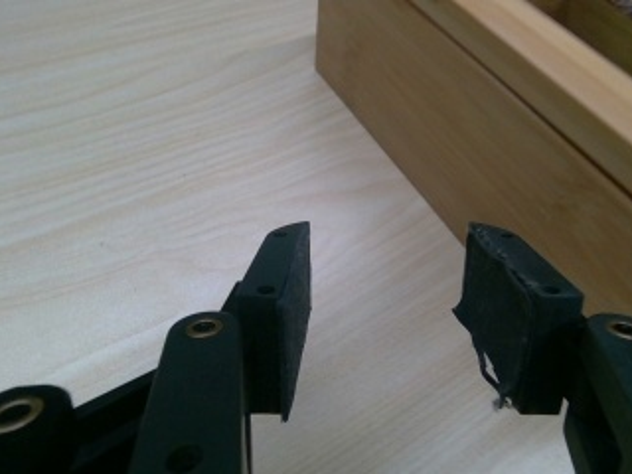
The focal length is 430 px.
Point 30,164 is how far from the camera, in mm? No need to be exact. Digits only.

205

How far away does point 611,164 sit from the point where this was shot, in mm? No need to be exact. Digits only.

110

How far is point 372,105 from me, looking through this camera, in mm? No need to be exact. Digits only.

210

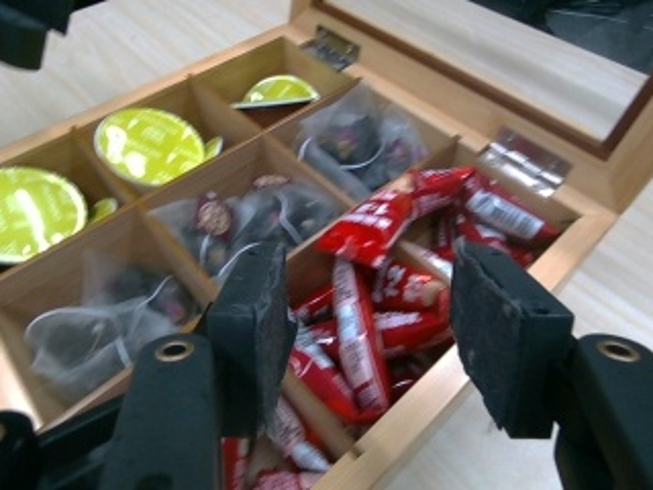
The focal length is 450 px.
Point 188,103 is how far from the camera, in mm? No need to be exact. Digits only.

260

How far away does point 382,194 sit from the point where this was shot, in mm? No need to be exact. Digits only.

183

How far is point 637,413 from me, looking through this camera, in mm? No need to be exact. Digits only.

53

